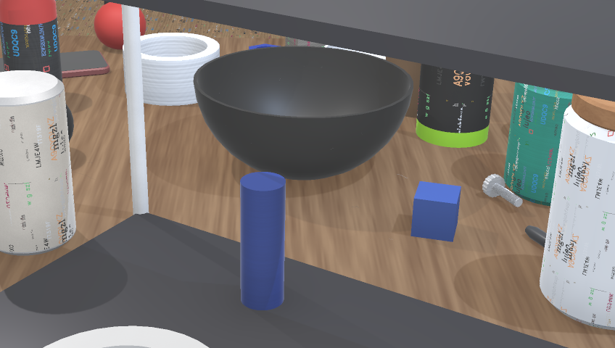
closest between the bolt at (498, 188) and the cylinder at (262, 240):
the cylinder
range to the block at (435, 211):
72.7 centimeters
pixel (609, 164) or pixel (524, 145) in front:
pixel (609, 164)
